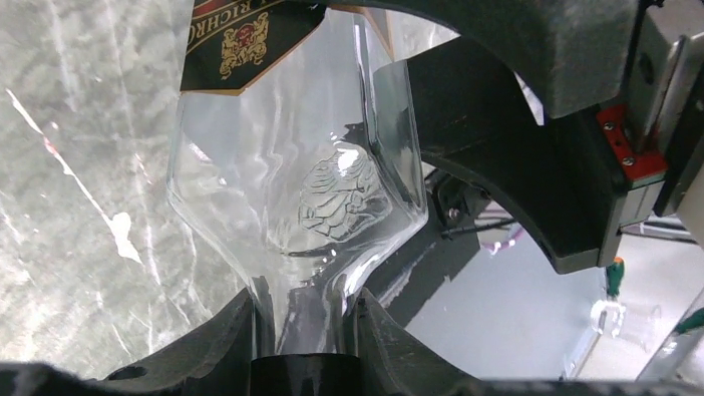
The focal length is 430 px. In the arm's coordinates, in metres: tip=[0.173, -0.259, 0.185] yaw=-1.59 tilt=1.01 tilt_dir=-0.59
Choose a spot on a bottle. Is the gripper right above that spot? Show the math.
Bottle: pixel (297, 187)
Going straight down, the gripper lands at: (148, 250)
Error right in the picture ≈ -0.024 m (measured in the arm's xy plane; from this camera angle, the point appears right of the landing spot)
Error up in the picture ≈ 0.035 m
Picture right, in the arm's axes = (cos(yaw), sin(yaw)) = (cos(-1.59), sin(-1.59)) = (-0.019, -1.000)
Picture up, in the arm's axes = (-sin(yaw), cos(yaw)) = (1.000, -0.019)
Move = error right × picture right + error up × picture up = -0.024 × (-0.019, -1.000) + 0.035 × (1.000, -0.019) = (0.035, 0.023) m
Goal = tip + move = (0.173, -0.259) + (0.035, 0.023) = (0.208, -0.236) m
Length of the move = √(0.035² + 0.023²) = 0.042 m
Lined up (within 0.02 m)? 0.042 ≥ 0.02, so no
